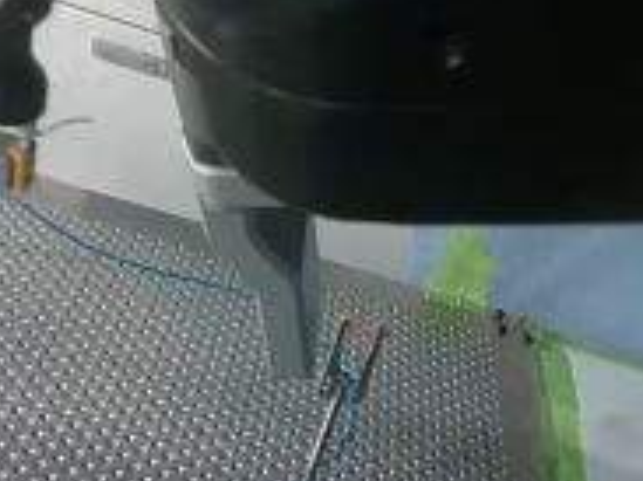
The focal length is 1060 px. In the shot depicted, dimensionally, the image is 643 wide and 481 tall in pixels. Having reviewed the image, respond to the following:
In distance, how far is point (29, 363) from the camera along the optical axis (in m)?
0.83

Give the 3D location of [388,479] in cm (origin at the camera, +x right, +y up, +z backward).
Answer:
(5.2, -18.7, -82.5)

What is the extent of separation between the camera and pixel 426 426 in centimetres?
90.6

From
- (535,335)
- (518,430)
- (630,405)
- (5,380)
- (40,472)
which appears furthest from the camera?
(535,335)

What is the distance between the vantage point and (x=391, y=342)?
1.01m

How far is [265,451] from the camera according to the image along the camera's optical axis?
2.677 feet

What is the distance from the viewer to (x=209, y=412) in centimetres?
83.9

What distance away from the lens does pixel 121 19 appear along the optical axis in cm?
149.2

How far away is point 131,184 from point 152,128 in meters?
0.09

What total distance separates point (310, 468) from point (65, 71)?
0.94 m

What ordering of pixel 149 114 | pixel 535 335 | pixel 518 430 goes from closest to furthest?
1. pixel 518 430
2. pixel 535 335
3. pixel 149 114

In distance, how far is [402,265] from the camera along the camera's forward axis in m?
1.27

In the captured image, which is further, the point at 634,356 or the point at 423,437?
the point at 634,356

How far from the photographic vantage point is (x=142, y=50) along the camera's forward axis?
1.51 m

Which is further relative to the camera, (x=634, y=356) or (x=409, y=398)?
(x=634, y=356)

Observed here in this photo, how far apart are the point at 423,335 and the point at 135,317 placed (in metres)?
0.28

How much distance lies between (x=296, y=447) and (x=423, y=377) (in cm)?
18.5

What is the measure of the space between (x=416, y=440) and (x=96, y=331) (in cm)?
27.9

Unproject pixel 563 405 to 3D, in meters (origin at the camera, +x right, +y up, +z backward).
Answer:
(0.232, -0.158, -1.000)

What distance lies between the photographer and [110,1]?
1.53m

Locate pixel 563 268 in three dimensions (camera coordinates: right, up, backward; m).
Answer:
(0.305, -0.035, -1.327)

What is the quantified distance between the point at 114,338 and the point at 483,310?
1.348 ft

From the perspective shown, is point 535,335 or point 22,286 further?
point 535,335
